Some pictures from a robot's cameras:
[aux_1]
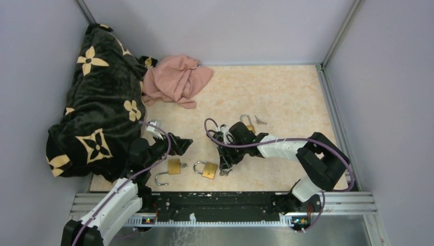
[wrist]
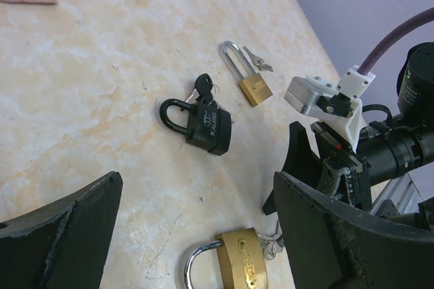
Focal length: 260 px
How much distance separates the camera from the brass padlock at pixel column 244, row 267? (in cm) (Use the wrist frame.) Around 26.5 centimeters
